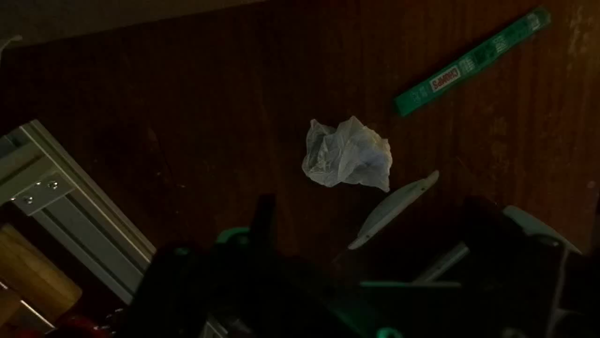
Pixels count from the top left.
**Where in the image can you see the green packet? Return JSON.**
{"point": [471, 63]}

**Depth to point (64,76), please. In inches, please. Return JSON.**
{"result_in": 18.0}

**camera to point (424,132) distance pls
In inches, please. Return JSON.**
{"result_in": 22.3}

